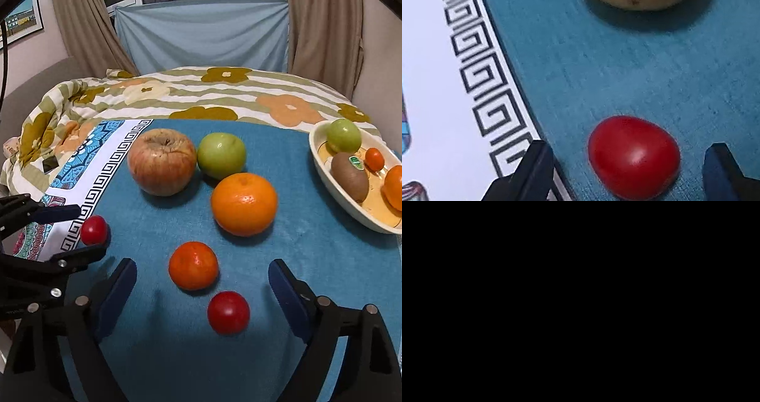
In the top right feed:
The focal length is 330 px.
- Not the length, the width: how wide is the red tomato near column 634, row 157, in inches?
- About 1.4 in
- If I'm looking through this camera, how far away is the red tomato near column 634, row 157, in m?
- About 0.112 m
